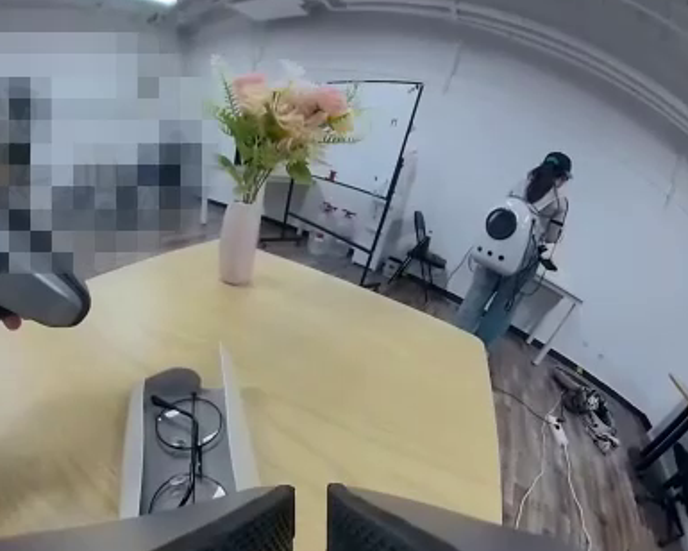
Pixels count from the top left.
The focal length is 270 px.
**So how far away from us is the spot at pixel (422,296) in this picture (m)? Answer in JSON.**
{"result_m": 3.028}

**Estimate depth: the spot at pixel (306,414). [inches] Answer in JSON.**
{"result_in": 8.8}

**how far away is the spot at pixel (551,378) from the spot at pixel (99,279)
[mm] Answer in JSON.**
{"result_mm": 3224}

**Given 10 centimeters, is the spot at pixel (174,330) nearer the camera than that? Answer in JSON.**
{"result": false}

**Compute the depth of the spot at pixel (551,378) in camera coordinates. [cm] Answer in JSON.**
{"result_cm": 223.1}

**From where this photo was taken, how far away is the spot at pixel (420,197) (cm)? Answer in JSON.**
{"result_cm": 313.4}

